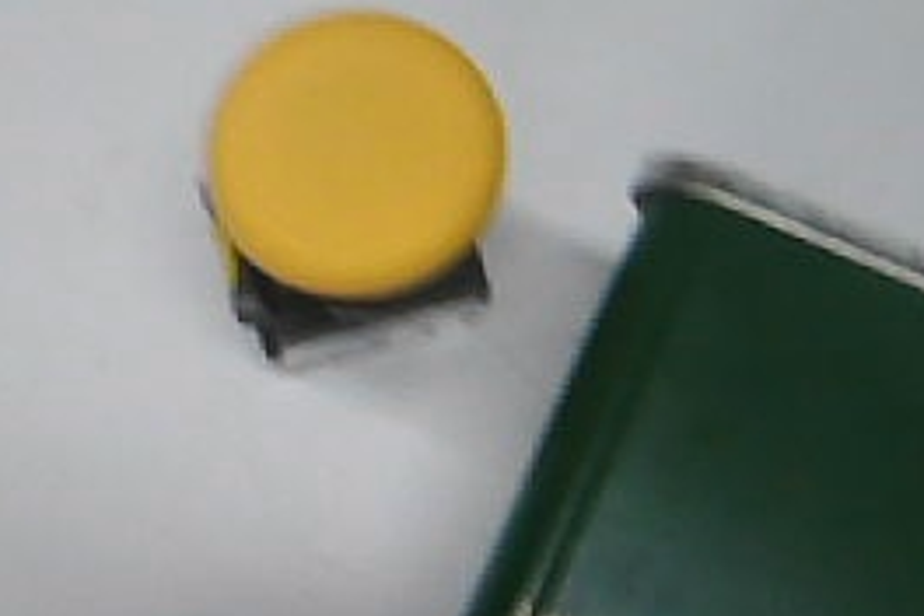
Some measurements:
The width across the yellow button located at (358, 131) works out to 37 mm.
